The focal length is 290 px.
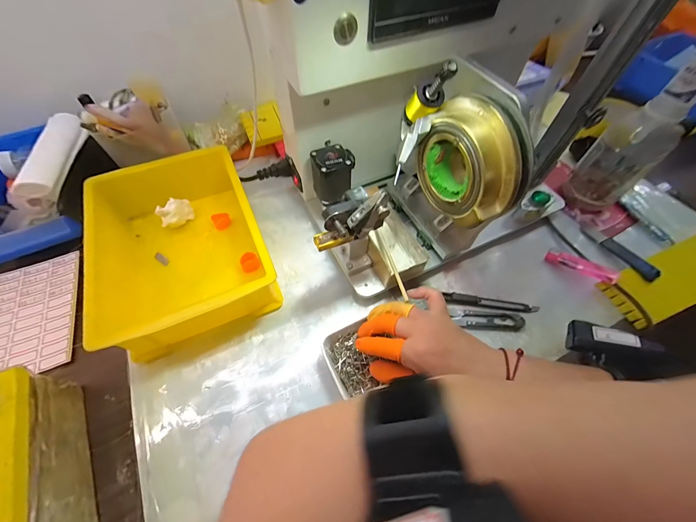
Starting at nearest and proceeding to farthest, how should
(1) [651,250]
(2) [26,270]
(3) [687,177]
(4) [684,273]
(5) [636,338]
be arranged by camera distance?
(5) [636,338], (2) [26,270], (1) [651,250], (4) [684,273], (3) [687,177]

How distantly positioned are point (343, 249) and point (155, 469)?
0.943 ft

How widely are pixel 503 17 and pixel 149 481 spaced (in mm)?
563

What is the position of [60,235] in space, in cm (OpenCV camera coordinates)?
(-40.2, -3.5, 41.0)

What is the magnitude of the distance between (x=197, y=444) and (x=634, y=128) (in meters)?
0.62

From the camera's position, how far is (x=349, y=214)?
0.914 feet

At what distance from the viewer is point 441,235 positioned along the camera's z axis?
371mm

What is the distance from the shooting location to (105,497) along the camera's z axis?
26.6 cm

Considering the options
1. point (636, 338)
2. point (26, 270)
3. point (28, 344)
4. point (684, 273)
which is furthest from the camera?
point (684, 273)

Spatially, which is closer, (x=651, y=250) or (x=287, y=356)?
(x=287, y=356)

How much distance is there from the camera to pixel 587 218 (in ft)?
1.45

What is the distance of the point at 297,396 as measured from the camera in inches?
12.15

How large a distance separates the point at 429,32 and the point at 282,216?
281 mm

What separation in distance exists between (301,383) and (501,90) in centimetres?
33.6

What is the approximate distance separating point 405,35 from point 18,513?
0.46 metres

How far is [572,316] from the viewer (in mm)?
363

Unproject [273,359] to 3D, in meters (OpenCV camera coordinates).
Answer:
(-0.084, 0.111, 0.330)

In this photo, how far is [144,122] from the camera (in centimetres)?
39.2

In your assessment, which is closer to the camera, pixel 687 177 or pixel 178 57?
pixel 178 57

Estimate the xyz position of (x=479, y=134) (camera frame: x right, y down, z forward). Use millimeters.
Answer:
(111, -107, 248)

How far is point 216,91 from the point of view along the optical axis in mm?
576

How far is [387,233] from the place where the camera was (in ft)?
1.30

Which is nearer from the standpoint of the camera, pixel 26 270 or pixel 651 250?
pixel 26 270
